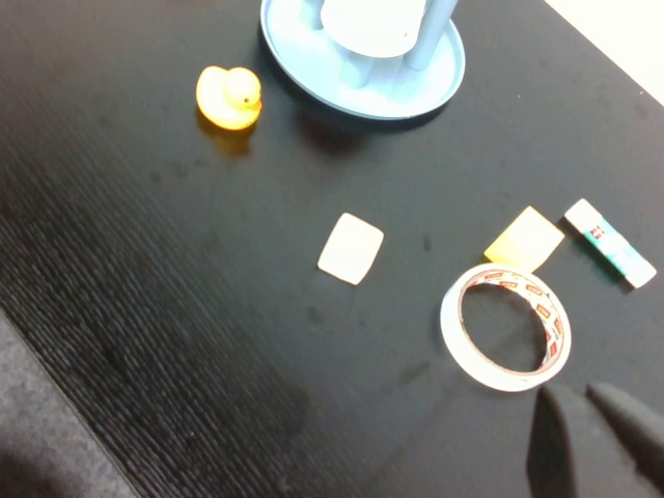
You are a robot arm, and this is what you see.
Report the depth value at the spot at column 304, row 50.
~57.1 centimeters
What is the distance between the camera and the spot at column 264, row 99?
~53.4 centimeters
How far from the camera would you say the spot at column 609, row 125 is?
~63.9 centimeters
